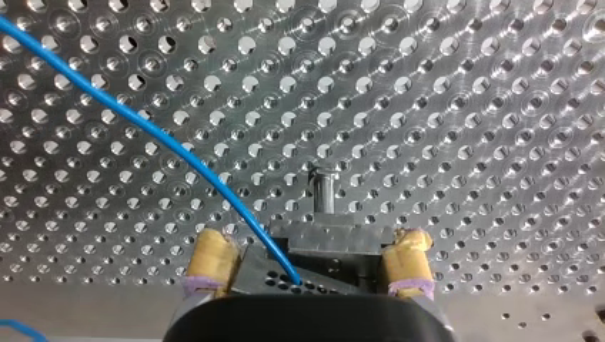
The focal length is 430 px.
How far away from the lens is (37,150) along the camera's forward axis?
0.257 m

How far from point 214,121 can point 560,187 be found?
0.210 meters

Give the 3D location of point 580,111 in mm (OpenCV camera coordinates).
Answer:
(150, -39, 235)

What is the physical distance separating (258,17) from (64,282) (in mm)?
242

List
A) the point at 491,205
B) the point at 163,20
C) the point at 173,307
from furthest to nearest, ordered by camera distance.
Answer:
the point at 173,307 > the point at 491,205 > the point at 163,20

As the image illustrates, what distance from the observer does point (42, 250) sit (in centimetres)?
30.0

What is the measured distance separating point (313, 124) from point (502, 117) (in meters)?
0.104

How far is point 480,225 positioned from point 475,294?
65mm

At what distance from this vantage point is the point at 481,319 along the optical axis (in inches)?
13.05

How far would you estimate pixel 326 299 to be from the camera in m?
0.107

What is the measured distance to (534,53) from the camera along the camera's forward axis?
218 millimetres

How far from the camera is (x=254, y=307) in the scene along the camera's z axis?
0.344 feet

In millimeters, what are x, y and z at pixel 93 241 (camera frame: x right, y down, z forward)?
(-144, 40, 296)

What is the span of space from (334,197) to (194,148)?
0.090m

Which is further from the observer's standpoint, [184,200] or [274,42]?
[184,200]

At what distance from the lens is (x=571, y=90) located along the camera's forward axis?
0.228 meters

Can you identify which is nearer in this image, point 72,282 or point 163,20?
point 163,20

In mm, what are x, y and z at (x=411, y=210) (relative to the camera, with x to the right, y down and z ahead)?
(68, 17, 274)

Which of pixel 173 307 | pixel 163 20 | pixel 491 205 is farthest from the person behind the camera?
pixel 173 307

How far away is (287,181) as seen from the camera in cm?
26.4

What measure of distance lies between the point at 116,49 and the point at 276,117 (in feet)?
0.292

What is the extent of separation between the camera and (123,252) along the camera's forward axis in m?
0.301
